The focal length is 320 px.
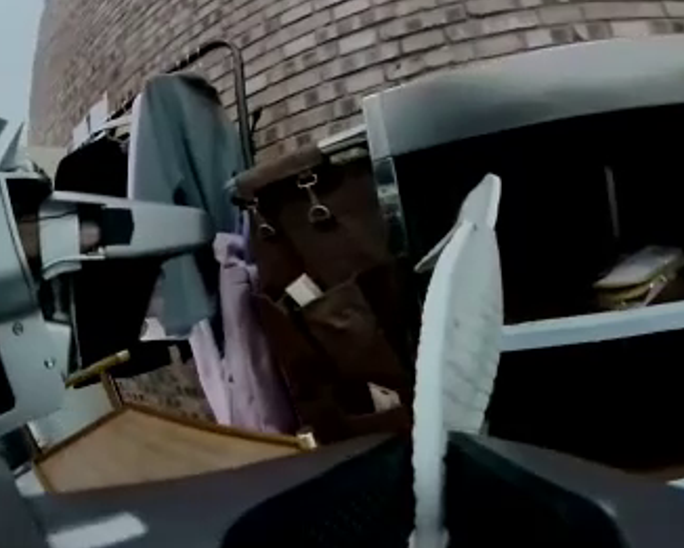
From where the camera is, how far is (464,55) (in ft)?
2.192

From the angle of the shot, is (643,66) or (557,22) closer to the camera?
(643,66)

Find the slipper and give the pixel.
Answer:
[458,332]

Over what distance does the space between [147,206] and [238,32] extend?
1.147 meters

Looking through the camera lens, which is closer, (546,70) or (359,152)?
(546,70)

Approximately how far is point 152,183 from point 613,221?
92.7 centimetres

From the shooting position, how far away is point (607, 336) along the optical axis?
275 mm

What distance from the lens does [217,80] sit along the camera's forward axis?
1.033m

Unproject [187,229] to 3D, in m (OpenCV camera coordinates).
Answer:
(-0.095, -0.026, 0.196)

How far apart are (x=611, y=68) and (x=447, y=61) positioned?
596mm

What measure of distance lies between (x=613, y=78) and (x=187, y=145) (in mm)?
779

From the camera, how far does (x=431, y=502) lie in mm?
89

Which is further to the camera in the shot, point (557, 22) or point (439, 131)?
point (557, 22)

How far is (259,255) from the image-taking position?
52.0cm

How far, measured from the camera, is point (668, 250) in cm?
32.2

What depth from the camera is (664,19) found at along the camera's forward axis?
0.395 meters

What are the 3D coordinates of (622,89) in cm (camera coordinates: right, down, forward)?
(25.6, -18.6, 20.0)

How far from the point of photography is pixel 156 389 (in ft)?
5.173
